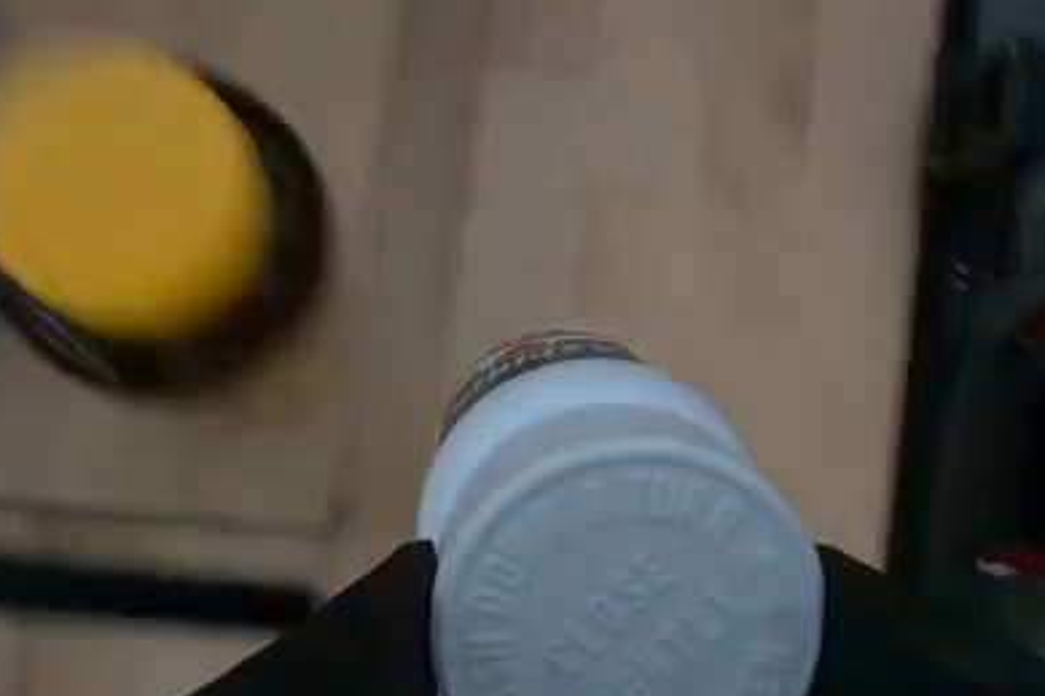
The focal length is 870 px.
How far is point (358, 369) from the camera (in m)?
0.332
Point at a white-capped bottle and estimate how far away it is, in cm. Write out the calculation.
Pixel: (616, 592)
Edges: (433, 592), (811, 545)
Size in pixels = sqrt((811 - 433)^2 + (592 - 545)^2) = 381 px
Real size ≈ 4.1 cm
Distance = focal length * real size / size in pixels = 870 * 4.1 / 381 = 9.4 cm
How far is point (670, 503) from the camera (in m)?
0.093
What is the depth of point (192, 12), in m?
0.280
